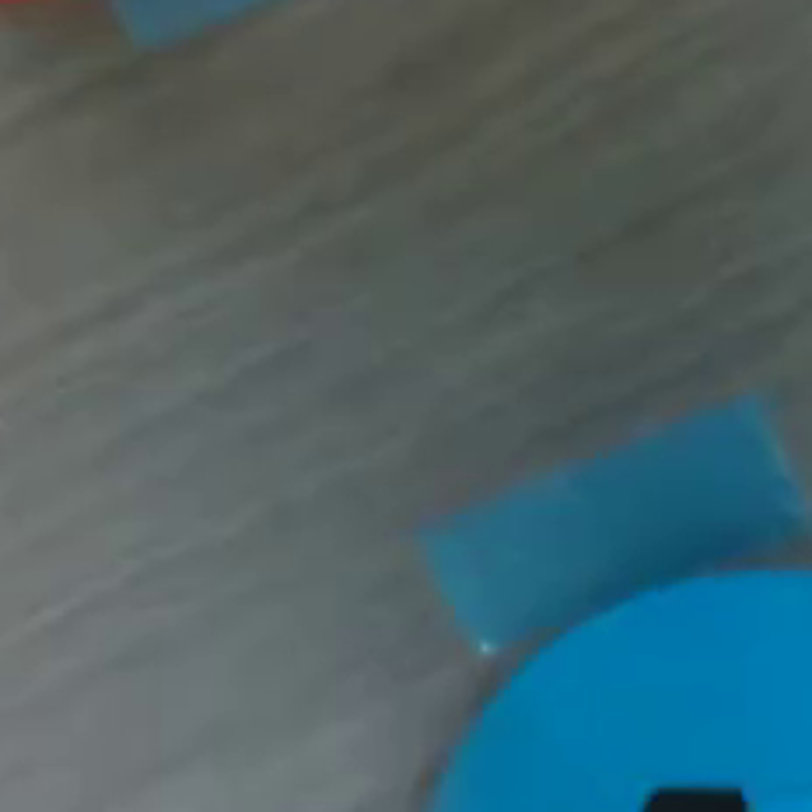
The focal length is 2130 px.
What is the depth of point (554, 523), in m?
0.253
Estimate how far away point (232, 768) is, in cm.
26.0
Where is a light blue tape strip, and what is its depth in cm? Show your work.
Pixel: (694, 498)
Edges: (444, 592), (785, 463)
Size in pixels = √((785 − 444)² + (592 − 463)²) = 365 px
Actual size ≈ 4.3 cm
Depth = focal length × actual size ÷ size in pixels = 2130 × 4.3 ÷ 365 = 25.1 cm
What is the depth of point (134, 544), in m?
0.254
